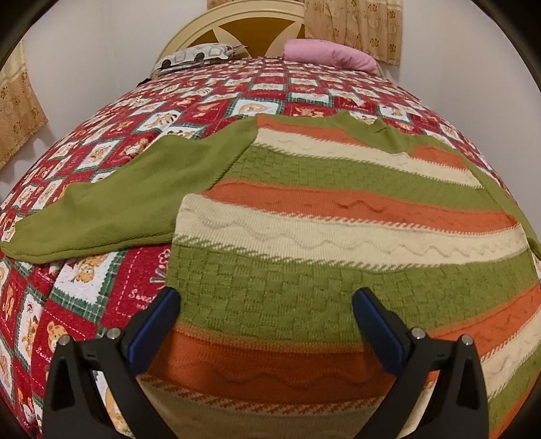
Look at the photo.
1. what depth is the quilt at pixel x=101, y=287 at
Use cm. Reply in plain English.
The camera is separated from the quilt at pixel x=101, y=287 by 10.6 cm.
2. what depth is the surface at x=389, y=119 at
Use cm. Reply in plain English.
The camera is separated from the surface at x=389, y=119 by 29.5 cm.
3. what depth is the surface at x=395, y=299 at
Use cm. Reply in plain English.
The camera is separated from the surface at x=395, y=299 by 9.0 cm.
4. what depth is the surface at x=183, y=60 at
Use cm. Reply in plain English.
The camera is separated from the surface at x=183, y=60 by 90.4 cm.
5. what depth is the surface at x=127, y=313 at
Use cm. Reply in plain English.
The camera is separated from the surface at x=127, y=313 by 9.5 cm.
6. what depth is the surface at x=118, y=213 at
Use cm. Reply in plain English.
The camera is separated from the surface at x=118, y=213 by 14.5 cm.
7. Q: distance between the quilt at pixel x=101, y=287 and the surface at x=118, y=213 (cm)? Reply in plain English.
The quilt at pixel x=101, y=287 and the surface at x=118, y=213 are 6.8 cm apart.
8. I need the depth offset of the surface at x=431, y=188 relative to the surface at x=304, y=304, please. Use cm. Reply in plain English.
Subtracting the depth of the surface at x=304, y=304 from that of the surface at x=431, y=188 gives 6.8 cm.
